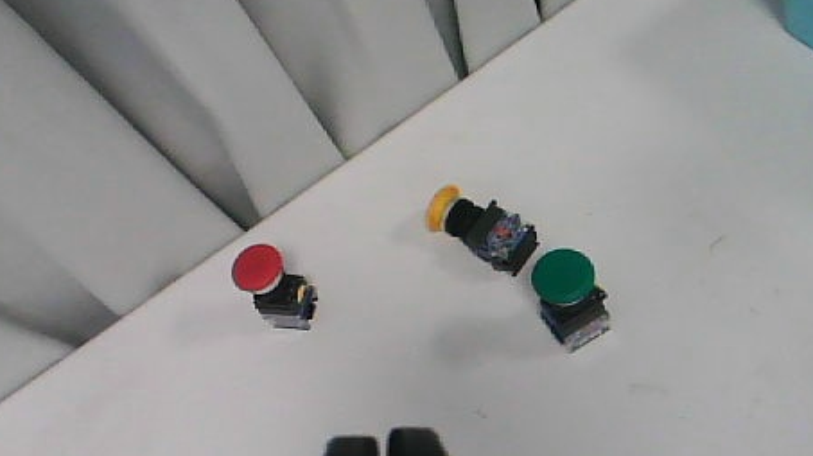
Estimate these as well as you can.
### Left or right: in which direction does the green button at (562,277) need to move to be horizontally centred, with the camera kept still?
left

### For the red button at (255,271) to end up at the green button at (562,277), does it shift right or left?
right

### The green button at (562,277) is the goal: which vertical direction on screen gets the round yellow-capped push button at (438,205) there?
down

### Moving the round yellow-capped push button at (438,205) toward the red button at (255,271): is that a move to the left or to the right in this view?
left

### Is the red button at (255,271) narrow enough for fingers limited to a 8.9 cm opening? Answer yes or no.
yes

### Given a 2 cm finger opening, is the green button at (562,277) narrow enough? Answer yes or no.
no

